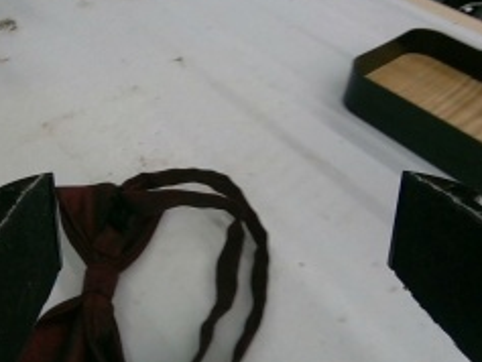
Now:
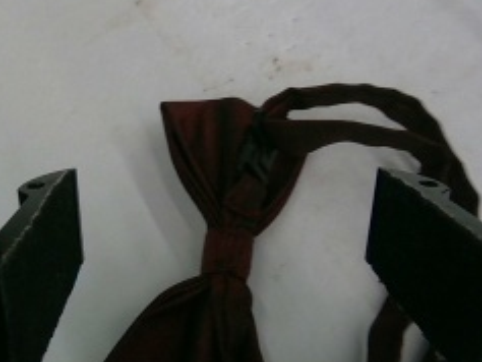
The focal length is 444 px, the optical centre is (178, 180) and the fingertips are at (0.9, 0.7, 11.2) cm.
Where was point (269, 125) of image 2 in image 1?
[124, 194]
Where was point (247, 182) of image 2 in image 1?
[109, 231]
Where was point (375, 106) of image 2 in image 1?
[206, 183]
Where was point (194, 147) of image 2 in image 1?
[77, 216]
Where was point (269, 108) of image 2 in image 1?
[127, 186]
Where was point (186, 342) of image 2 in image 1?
[65, 340]
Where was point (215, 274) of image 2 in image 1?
[87, 293]
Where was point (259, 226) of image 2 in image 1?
[122, 265]
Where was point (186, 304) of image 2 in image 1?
[67, 313]
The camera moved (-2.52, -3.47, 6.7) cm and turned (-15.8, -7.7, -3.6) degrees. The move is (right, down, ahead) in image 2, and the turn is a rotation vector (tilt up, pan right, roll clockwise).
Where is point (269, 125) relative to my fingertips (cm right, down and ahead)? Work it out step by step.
Match in image 1: (124, 194)
Lens distortion: small
With the camera's turn undone = (124, 194) rotated by (15.8, 7.7, 3.6) degrees = (187, 68)
Shift in x = 187 − 269 = -82 px
Pixels from centre = 187 − 178 = 9 px
Depth = (focal length × move right − pixels from centre × move ahead) / shift = (444 × (-2.52) − 9 × 6.7) / (-82) = (-1118.88 − 60.3) / (-82) = -1179.18 / (-82) = 14.4 cm
Right of the camera = (x − centre x) × depth / focal length = (269 − 178) × 14.4 / 444 = 3.0 cm
Down from the camera = (y − centre y) × depth / focal length = (125 − 180) × 14.4 / 444 = -1.8 cm
From the fingertips = (right, down, depth) − fingertips = (3.0, -1.8, 14.4) − (0.9, 0.7, 11.2) = (2.1, -2.5, 3.2) cm
Would closing now pinch that exact spot? no
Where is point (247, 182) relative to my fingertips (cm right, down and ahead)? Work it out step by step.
Match in image 1: (109, 231)
Lens distortion: small
With the camera's turn undone = (109, 231) rotated by (15.8, 7.7, 3.6) degrees = (170, 105)
Shift in x = 170 − 247 = -77 px
Pixels from centre = 170 − 178 = -8 px
Depth = (focal length × move right − pixels from centre × move ahead) / shift = (444 × (-2.52) − (-8) × 6.7) / (-77) = (-1118.88 − (-53.6)) / (-77) = -1065.28 / (-77) = 13.8 cm
Right of the camera = (x − centre x) × depth / focal length = (247 − 178) × 13.8 / 444 = 2.1 cm
Down from the camera = (y − centre y) × depth / focal length = (182 − 180) × 13.8 / 444 = 0.1 cm
From the fingertips = (right, down, depth) − fingertips = (2.1, 0.1, 13.8) − (0.9, 0.7, 11.2) = (1.2, -0.6, 2.6) cm
Would closing now pinch that exact spot? no
